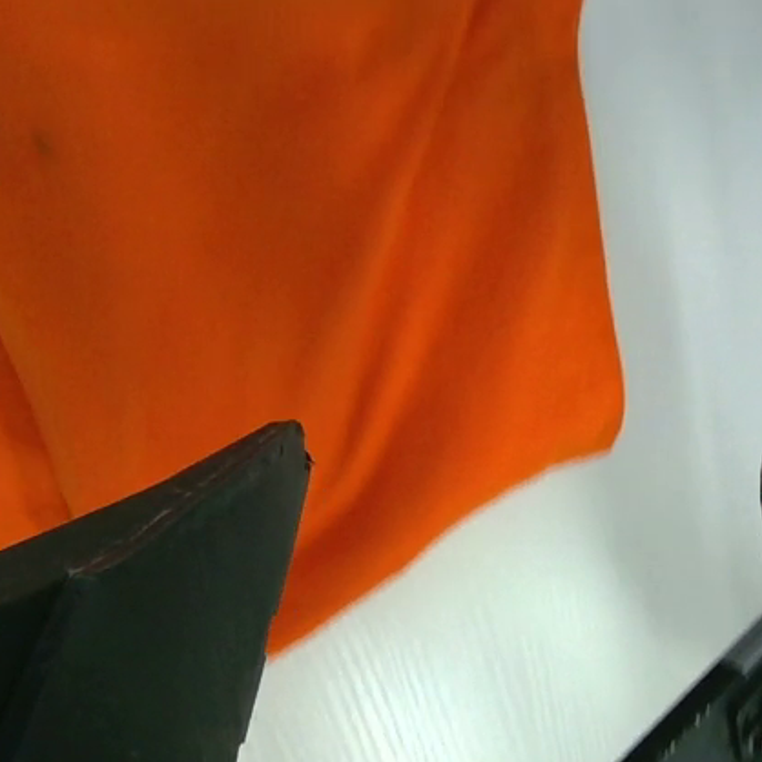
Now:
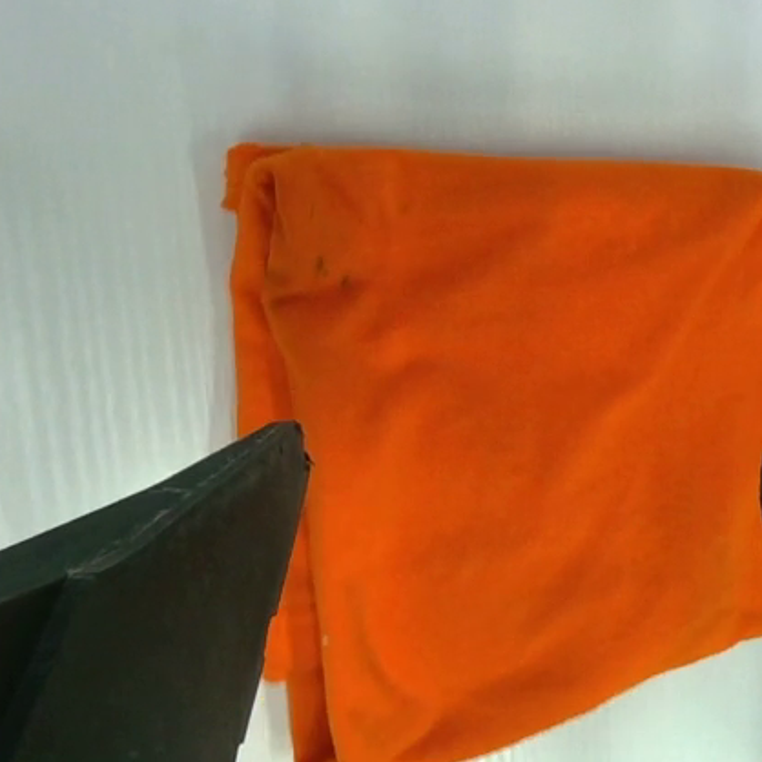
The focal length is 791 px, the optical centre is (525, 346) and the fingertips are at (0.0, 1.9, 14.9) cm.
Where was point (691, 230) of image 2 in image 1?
[401, 39]
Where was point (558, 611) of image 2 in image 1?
[348, 474]
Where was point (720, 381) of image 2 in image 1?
[474, 193]
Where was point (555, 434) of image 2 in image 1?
[310, 283]
